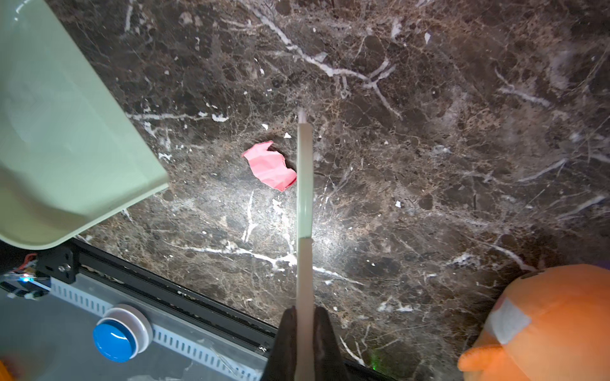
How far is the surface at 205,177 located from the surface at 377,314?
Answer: ~0.286 m
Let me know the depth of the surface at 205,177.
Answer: ~0.282 m
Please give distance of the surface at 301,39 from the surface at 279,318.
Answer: ~0.339 m
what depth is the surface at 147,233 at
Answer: ~0.320 m
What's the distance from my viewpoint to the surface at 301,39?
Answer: ~0.224 m
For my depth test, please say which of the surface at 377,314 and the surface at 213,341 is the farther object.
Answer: the surface at 213,341
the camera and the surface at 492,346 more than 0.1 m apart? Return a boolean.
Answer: true
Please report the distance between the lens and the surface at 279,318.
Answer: ~0.319 m
